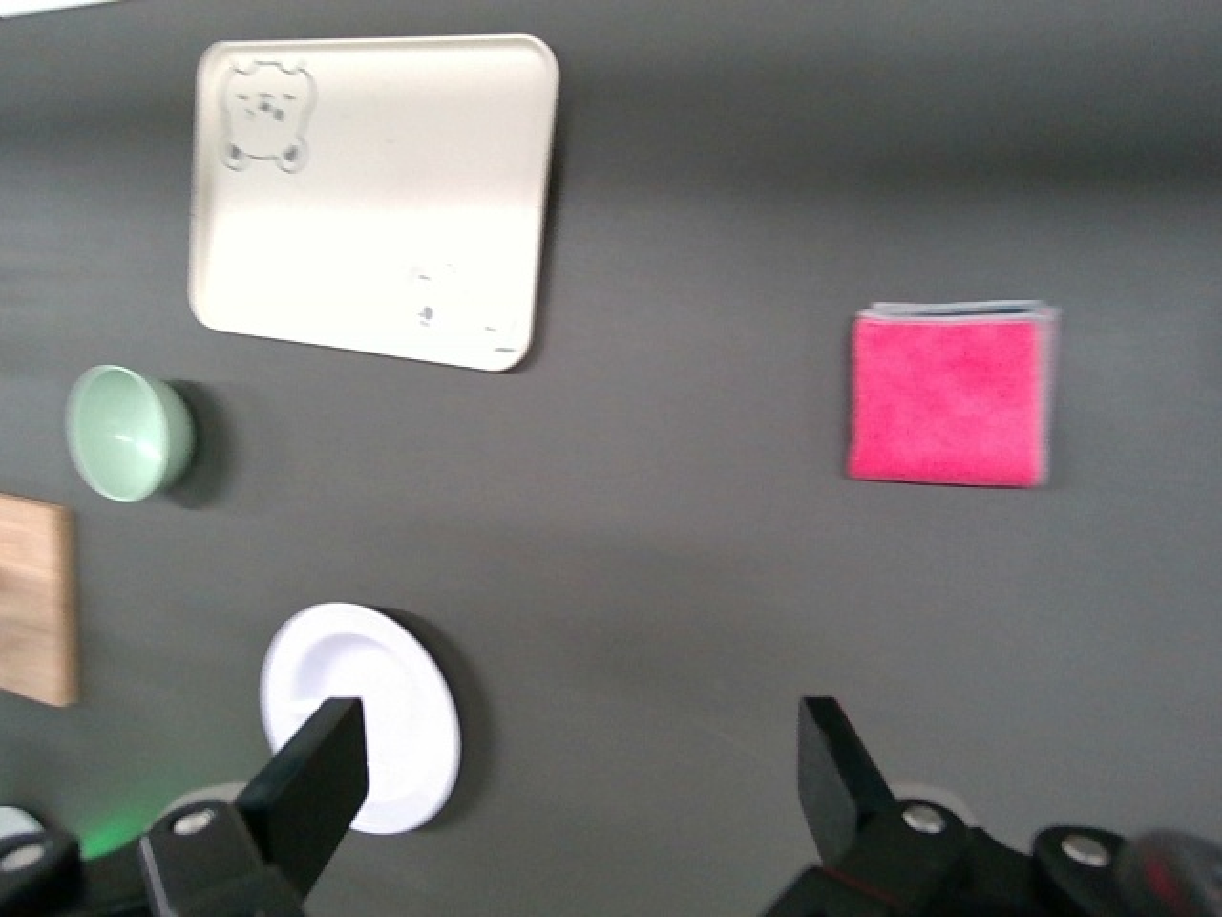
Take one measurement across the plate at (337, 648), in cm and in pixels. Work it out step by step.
Physical span ≈ 22.5 cm
Opposite edges: (279, 632), (449, 794)
Span in the image = √((449 - 279)² + (794 - 632)²) = 235 px
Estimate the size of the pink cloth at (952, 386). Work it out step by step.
Physical span ≈ 12.0 cm
Opposite edges: (949, 484), (955, 305)
Span in the image = √((955 - 949)² + (484 - 305)²) = 179 px
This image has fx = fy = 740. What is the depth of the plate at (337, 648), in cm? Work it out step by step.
Distance from the camera = focal length × physical span / span in the image = 740 × 22.5 / 235 = 70.9 cm
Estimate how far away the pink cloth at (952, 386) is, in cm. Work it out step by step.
Distance from the camera = focal length × physical span / span in the image = 740 × 12.0 / 179 = 49.6 cm
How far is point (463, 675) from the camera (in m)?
0.67
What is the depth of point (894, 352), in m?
0.50
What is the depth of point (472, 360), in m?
0.63
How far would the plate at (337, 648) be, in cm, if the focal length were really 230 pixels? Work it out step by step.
Distance from the camera = focal length × physical span / span in the image = 230 × 22.5 / 235 = 22.0 cm
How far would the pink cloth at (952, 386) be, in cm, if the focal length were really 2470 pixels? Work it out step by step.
Distance from the camera = focal length × physical span / span in the image = 2470 × 12.0 / 179 = 165.6 cm
